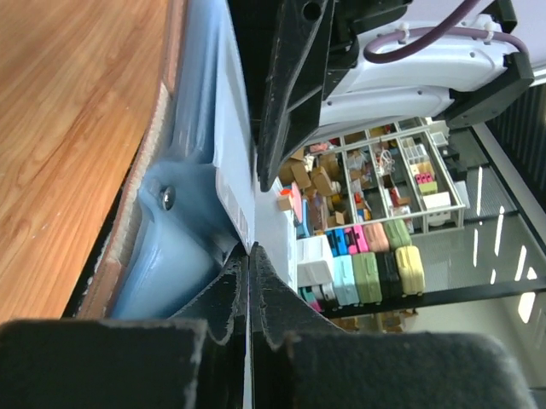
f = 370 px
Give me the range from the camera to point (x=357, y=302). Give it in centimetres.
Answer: around 427 cm
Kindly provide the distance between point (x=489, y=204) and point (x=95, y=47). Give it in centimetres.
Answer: around 492 cm
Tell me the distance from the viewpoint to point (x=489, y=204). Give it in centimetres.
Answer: around 445 cm
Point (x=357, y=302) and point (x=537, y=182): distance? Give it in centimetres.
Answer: around 241 cm
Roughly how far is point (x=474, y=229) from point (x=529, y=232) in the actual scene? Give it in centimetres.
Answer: around 53 cm
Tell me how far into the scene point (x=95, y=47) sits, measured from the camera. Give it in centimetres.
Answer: around 34 cm
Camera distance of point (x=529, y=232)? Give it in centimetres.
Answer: around 425 cm
